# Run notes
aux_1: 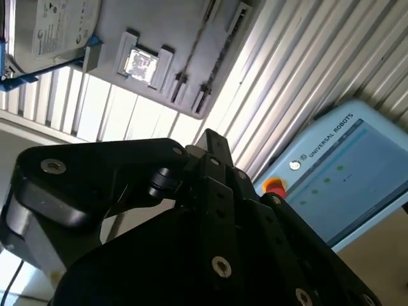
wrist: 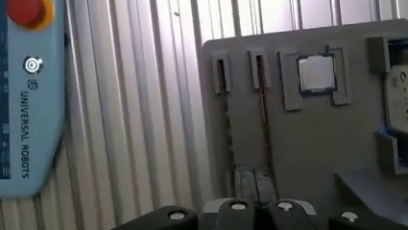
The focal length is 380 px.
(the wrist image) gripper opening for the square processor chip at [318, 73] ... 1.3 inches.
